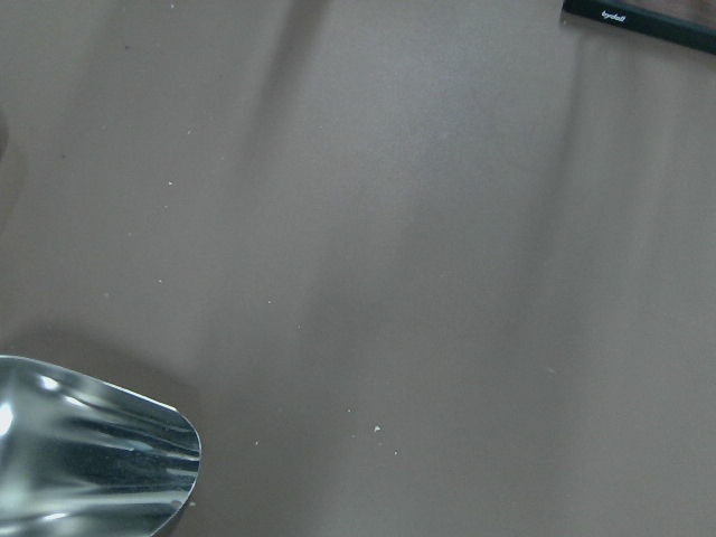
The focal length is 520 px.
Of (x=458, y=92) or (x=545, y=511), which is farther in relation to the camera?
(x=458, y=92)

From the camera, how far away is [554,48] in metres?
0.351

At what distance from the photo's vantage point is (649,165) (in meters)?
0.334

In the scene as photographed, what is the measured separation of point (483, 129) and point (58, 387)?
0.986 ft

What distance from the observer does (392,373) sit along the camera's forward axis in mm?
311

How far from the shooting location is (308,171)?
33.6 centimetres

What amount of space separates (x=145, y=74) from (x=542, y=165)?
10.67 inches

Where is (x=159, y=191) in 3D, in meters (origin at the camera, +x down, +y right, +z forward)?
(-0.049, -0.129, 0.334)

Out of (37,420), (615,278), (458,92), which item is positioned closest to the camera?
(37,420)

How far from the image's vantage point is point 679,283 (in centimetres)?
32.0

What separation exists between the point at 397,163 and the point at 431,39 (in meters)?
0.093

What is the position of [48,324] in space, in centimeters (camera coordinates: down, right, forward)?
(3.6, -19.2, 31.9)

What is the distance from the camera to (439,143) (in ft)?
1.110

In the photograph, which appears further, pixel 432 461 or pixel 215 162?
pixel 215 162

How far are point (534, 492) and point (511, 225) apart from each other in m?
0.159

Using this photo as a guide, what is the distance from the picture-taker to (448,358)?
0.313 meters

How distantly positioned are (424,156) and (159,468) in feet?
0.814

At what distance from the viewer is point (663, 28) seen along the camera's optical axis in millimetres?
345

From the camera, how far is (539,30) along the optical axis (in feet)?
1.159

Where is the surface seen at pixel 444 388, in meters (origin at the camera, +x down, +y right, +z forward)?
(0.073, 0.051, 0.309)

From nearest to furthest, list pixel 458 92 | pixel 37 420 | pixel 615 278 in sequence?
pixel 37 420 → pixel 615 278 → pixel 458 92

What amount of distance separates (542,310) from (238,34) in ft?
0.894

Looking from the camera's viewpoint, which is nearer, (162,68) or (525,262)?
(525,262)
